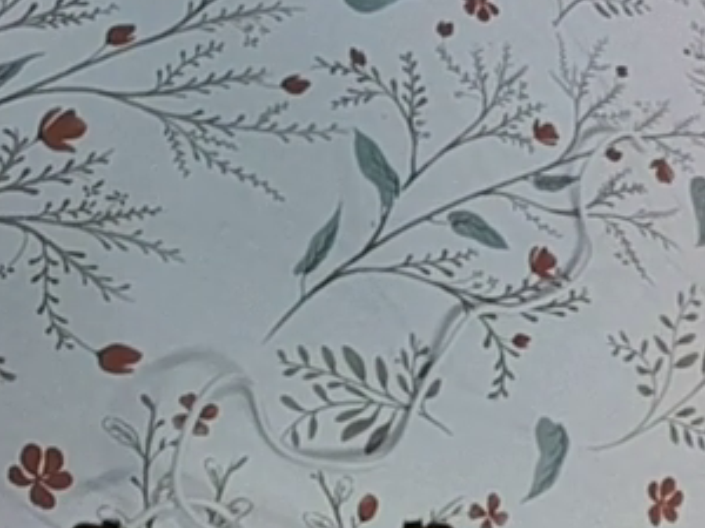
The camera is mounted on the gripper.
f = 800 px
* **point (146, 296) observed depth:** 8.9 in.
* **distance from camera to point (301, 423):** 8.9 in.
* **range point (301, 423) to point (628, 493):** 4.5 in.
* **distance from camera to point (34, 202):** 8.8 in.
